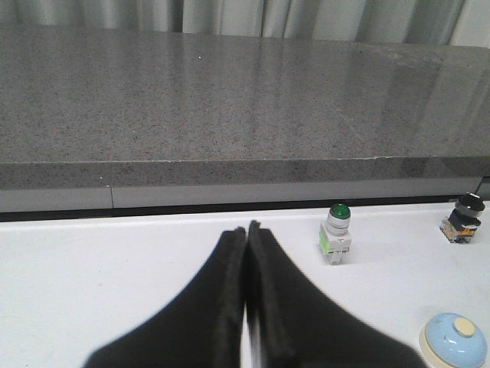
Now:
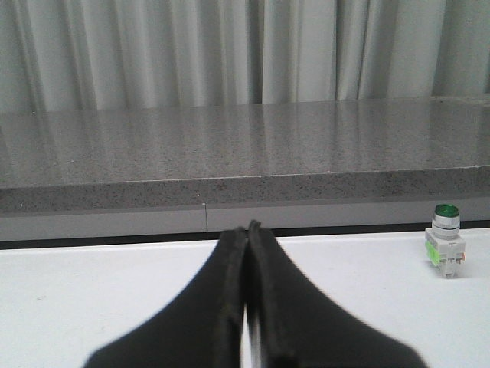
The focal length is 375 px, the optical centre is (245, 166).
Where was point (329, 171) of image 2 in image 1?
[241, 157]
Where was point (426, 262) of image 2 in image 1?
[318, 245]
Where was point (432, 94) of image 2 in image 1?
[355, 39]
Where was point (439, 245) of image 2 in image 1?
[330, 241]
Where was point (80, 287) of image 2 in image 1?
out of view
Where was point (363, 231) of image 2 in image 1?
[268, 207]
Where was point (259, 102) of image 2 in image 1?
[179, 28]
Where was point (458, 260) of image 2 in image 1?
[343, 251]
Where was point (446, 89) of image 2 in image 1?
[368, 34]
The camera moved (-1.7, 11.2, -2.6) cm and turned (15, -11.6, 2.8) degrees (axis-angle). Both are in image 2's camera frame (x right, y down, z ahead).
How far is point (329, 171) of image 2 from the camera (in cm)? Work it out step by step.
Same point in image 1: (241, 157)
Lens distortion: small
Without the rotation = (241, 157) rotated by (-15, 11.6, -2.8) degrees = (321, 256)
Disparity in y = 256 − 171 = 85 px
Pixels from centre = 256 − 166 = 90 px
Depth = (focal length × move down − pixels from centre × move ahead) ÷ disparity = (375 × 11.2 − 90 × (-2.6)) ÷ 85 = (4200 − (-234)) ÷ 85 = 4434 ÷ 85 = 52.2 cm
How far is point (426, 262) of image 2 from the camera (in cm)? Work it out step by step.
Same point in image 1: (318, 245)
Lens distortion: small
Without the rotation = (318, 245) rotated by (-15, 11.6, -2.8) degrees = (421, 360)
Disparity in y = 360 − 262 = 98 px
Pixels from centre = 360 − 166 = 194 px
Depth = (focal length × move down − pixels from centre × move ahead) ÷ disparity = (375 × 11.2 − 194 × (-2.6)) ÷ 98 = (4200 − (-504.4)) ÷ 98 = 4704.4 ÷ 98 = 48.0 cm
